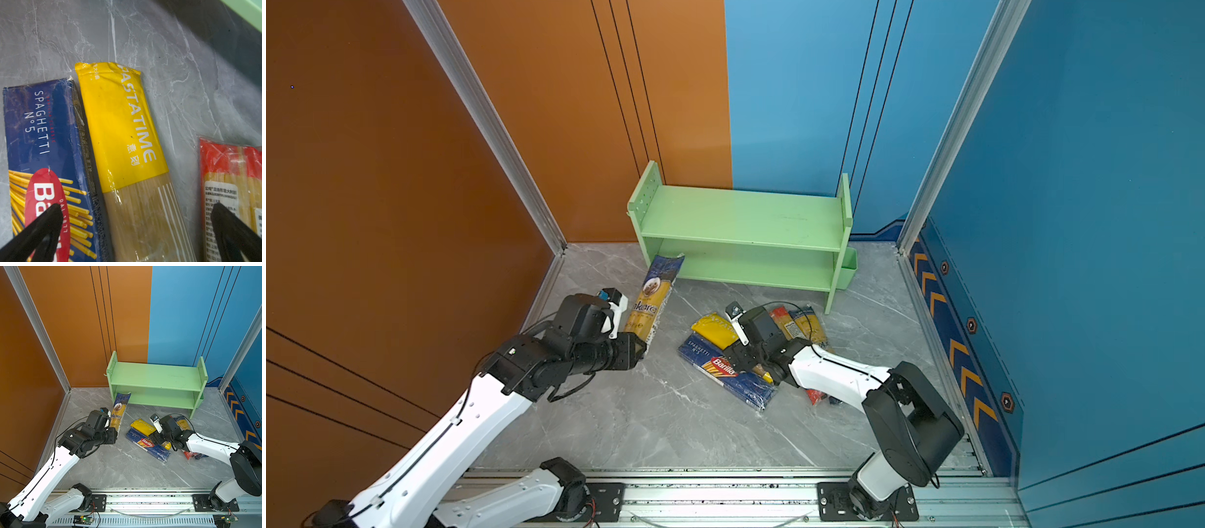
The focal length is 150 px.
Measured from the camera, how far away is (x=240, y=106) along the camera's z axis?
0.23 m

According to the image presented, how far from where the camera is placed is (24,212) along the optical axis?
130 mm

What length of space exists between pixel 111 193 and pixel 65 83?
128 millimetres

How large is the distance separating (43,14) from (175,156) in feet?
0.96

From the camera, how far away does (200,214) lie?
177 millimetres

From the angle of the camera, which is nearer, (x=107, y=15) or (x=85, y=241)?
(x=85, y=241)

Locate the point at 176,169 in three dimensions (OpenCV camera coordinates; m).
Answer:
(0.059, 0.047, 0.190)

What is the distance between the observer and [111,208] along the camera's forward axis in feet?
0.49

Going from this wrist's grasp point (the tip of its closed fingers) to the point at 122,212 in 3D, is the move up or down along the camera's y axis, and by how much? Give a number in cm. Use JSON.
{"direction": "down", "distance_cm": 2.6}

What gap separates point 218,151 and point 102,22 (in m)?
0.26

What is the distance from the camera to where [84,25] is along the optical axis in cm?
24.1

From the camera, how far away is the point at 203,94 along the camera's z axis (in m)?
0.23

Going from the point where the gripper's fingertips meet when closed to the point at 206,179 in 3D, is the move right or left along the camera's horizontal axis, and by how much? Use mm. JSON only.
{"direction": "right", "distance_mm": 86}

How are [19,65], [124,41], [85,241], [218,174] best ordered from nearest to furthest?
1. [85,241]
2. [218,174]
3. [19,65]
4. [124,41]

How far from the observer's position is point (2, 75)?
0.20 m

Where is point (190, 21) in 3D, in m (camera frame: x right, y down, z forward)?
(0.115, -0.197, 0.269)

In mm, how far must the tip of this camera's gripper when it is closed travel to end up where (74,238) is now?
71

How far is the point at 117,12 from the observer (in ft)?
0.84

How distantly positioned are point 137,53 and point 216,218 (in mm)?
228

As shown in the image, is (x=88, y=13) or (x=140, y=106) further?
(x=88, y=13)

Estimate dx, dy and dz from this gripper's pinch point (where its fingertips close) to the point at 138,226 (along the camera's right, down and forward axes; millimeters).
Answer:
(3, 36, 45)

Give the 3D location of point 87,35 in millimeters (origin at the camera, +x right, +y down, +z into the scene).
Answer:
(-69, -145, 237)

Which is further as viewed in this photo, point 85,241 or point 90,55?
point 90,55

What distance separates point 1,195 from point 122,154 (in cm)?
13.7

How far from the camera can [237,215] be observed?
0.15m

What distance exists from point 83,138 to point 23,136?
55 mm

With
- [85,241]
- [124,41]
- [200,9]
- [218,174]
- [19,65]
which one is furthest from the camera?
[200,9]
